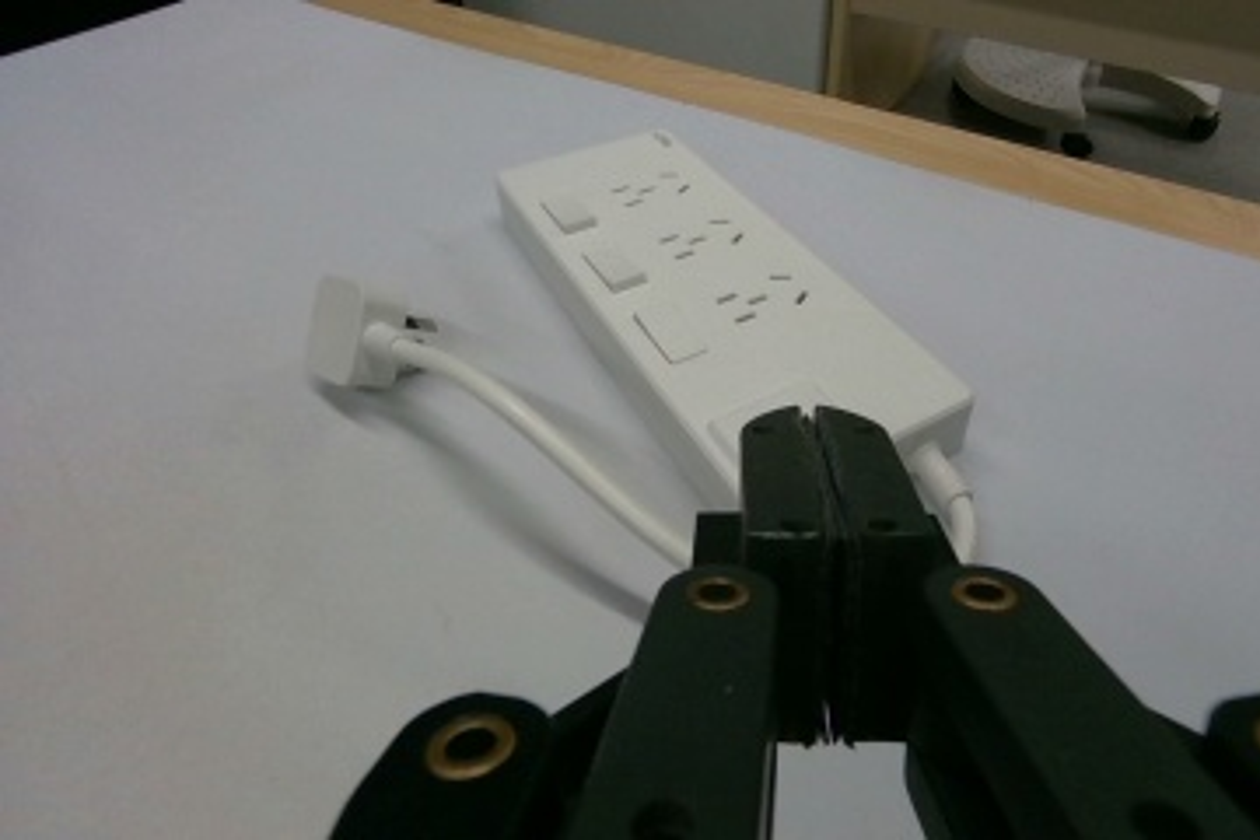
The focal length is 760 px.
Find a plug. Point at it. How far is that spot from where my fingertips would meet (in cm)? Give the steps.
Where the fingertips would meet: at (800, 478), depth ≈ 11.2 cm
Plug: at (351, 306), depth ≈ 24.9 cm
Forward = object depth - fingertip depth = 24.9 - 11.2 = 13.7 cm
Right of the fingertips ≈ -13.6 cm
Down from the fingertips ≈ -4.6 cm
Total distance = sqrt(forward^2 + right^2 + down^2) = sqrt(13.7^2 + (-13.6)^2 + (-4.6)^2) = 19.8 cm
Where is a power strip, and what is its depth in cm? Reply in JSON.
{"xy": [733, 334], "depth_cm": 25.6}
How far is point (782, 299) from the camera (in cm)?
26.9
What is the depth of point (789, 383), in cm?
24.1
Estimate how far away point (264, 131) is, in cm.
40.8
